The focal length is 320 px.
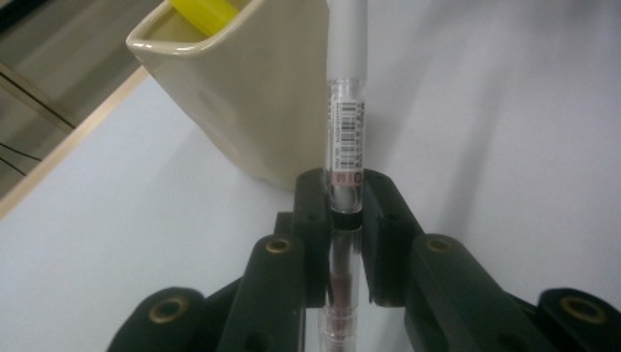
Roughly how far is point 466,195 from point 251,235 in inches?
4.95

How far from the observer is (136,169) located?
0.284m

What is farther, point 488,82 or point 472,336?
point 488,82

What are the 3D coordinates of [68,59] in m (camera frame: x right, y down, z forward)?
(-0.937, -0.451, 1.216)

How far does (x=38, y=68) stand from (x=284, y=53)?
144.7cm

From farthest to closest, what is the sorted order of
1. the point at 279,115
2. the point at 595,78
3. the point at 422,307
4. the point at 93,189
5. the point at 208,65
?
the point at 93,189, the point at 595,78, the point at 279,115, the point at 208,65, the point at 422,307

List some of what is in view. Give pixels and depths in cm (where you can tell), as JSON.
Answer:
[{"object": "clear-barrelled pen", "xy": [347, 110]}, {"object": "cup", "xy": [242, 94], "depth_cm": 13.5}]

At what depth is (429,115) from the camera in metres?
0.204

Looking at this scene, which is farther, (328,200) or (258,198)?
(258,198)

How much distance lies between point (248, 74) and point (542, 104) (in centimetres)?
16.6

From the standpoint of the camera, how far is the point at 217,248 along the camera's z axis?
0.661 feet

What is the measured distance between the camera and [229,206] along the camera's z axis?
0.219m

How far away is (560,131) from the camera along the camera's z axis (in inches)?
6.58

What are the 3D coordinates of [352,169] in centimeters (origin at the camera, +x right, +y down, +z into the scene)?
(1.1, -0.2, 8.6)

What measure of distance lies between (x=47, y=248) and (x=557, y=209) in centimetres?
35.6

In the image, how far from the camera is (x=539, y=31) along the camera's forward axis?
0.213 meters

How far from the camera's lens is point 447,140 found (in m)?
0.189

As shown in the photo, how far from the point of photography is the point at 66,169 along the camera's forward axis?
0.331 meters
